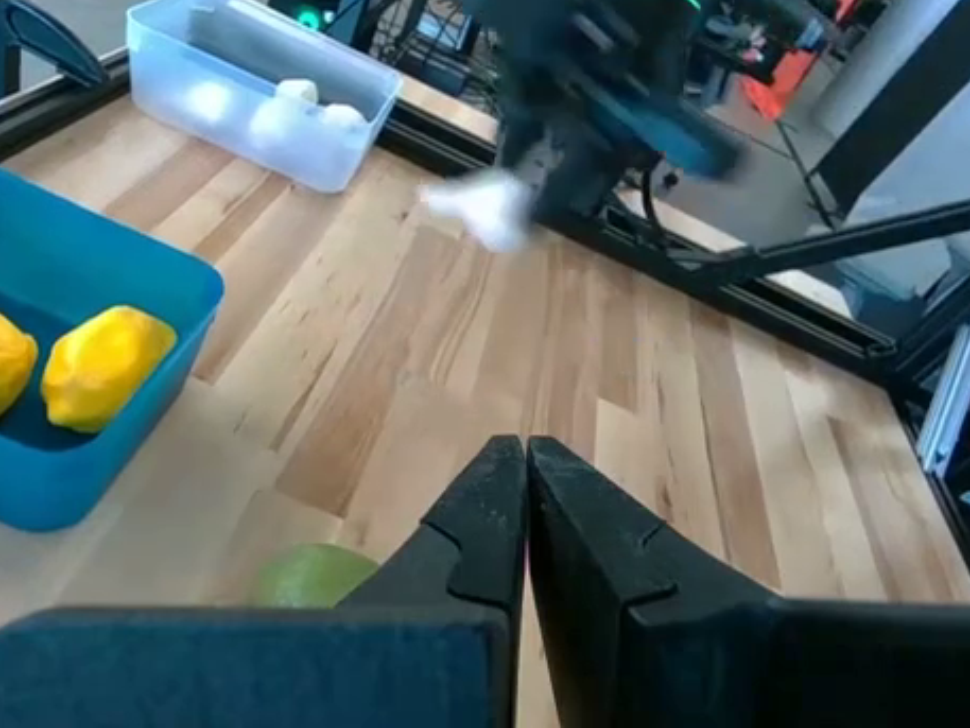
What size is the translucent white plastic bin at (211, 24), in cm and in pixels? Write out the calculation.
Actual size: about 17.9 cm
Edge pixels: (127, 25), (373, 135)
Size in the image = sqrt((373 - 127)^2 + (135 - 25)^2) = 269 px
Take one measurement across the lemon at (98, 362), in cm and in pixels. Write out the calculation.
Actual size: about 5.8 cm
Edge pixels: (51, 420), (140, 313)
Size in the image = sqrt((140 - 51)^2 + (420 - 313)^2) = 139 px
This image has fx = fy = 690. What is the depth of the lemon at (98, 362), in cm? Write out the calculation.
Depth = focal length * actual size / size in the image = 690 * 5.8 / 139 = 28.8 cm
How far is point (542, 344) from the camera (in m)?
0.50
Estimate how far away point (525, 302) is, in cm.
53.0
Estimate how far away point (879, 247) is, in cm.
58.8
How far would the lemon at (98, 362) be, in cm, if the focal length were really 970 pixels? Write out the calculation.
Depth = focal length * actual size / size in the image = 970 * 5.8 / 139 = 40.5 cm
